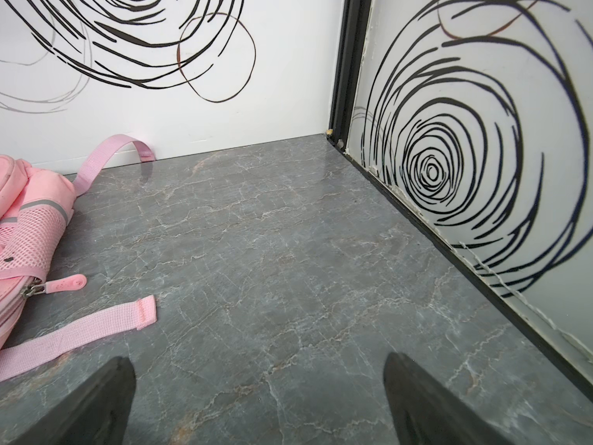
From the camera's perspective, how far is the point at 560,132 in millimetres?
238

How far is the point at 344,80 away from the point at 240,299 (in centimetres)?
39.5

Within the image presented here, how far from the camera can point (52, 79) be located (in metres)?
0.33

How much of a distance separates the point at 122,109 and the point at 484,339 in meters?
0.51

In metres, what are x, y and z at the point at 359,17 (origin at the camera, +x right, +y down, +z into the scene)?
(0.092, -0.293, 0.411)

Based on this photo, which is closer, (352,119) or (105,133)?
(105,133)

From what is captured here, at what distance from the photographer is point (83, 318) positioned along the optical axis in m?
0.20

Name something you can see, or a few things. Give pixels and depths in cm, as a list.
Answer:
- loose straps [82, 330]: 19.1 cm

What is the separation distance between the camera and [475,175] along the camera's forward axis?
1.011ft

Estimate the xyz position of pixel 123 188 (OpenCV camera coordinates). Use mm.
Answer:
(-248, -46, 340)

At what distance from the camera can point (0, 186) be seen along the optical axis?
0.799 ft

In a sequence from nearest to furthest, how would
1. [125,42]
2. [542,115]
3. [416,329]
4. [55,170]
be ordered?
[416,329], [542,115], [125,42], [55,170]

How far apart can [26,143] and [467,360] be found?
0.61 meters

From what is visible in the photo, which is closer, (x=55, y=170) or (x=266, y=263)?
(x=266, y=263)

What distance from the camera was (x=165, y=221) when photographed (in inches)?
11.57

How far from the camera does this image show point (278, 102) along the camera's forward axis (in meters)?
0.46

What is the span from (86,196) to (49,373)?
0.23 metres

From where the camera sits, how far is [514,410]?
0.19 meters
